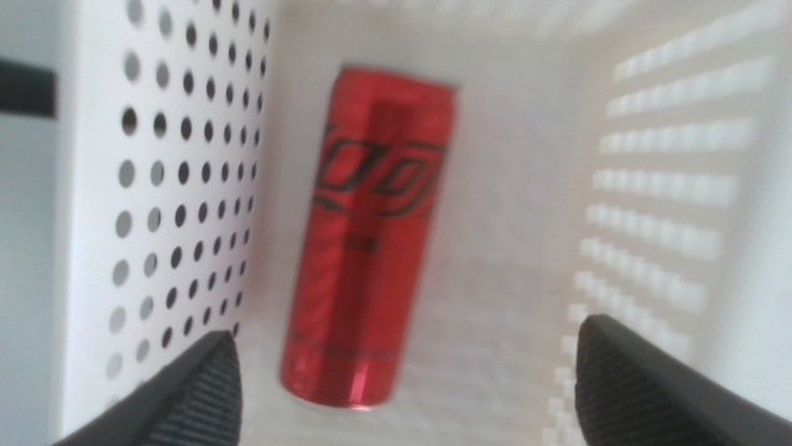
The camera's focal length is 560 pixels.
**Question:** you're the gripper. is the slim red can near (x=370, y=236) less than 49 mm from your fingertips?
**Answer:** No.

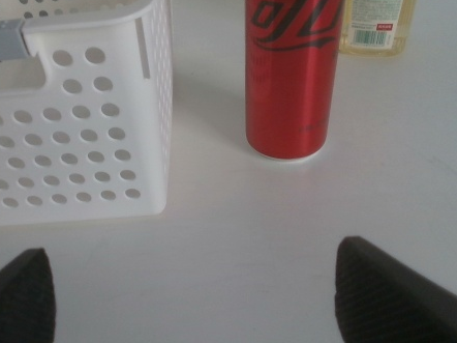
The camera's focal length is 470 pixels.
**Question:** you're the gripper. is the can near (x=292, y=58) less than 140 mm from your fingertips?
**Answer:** No.

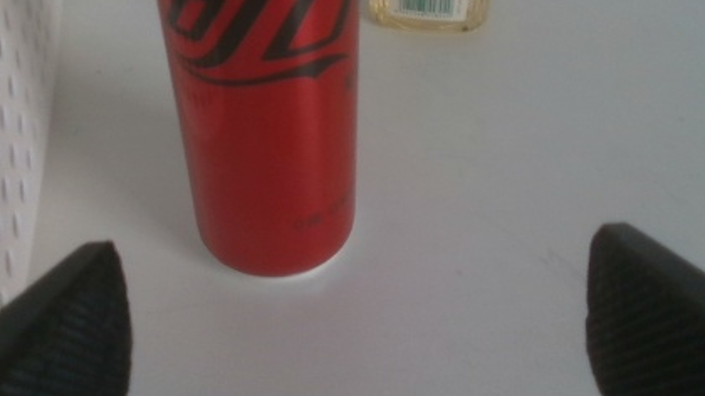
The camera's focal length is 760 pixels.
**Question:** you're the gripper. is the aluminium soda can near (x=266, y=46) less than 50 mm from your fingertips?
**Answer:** No.

